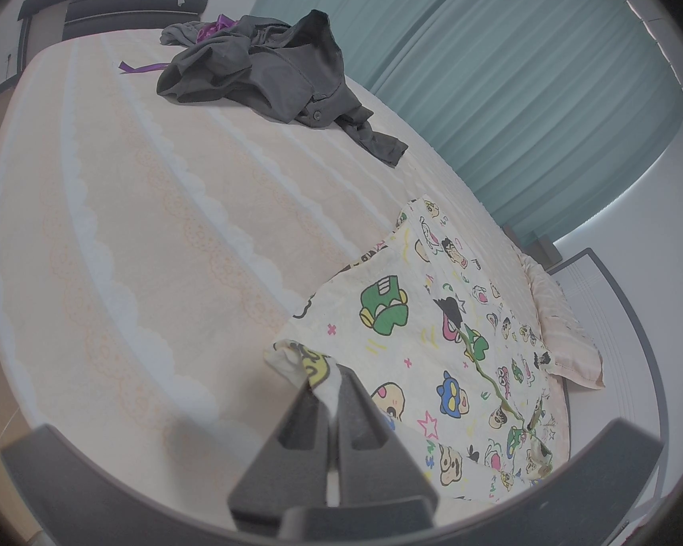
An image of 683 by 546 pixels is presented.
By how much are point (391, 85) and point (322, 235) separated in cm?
156.5

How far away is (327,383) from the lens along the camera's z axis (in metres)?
0.074

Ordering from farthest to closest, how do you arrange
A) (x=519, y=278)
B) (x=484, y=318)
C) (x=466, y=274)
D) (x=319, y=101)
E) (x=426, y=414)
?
(x=519, y=278) → (x=466, y=274) → (x=484, y=318) → (x=319, y=101) → (x=426, y=414)

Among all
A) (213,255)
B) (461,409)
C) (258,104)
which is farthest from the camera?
(258,104)

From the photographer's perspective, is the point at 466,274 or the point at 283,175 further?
the point at 466,274

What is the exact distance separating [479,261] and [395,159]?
0.891 feet

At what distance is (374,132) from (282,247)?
16.11 inches

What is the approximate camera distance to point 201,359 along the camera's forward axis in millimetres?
83

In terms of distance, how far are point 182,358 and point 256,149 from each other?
0.190 meters

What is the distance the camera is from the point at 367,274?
156 millimetres

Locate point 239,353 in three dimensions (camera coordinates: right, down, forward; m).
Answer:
(-0.051, 0.041, 0.095)

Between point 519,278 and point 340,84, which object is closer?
point 340,84

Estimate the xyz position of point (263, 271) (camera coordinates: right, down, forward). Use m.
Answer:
(-0.049, -0.001, 0.124)

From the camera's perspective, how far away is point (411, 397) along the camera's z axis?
14.2cm

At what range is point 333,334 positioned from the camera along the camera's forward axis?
131 millimetres

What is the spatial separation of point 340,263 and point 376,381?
0.300 feet

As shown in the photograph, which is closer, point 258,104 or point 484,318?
point 258,104

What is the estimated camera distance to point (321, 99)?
247 millimetres

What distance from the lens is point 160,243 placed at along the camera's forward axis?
3.62 inches

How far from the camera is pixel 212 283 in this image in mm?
102

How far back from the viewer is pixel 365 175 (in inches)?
10.72

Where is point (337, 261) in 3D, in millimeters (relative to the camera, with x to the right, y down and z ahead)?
(-3, -9, 165)

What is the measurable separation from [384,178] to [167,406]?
1.154 feet
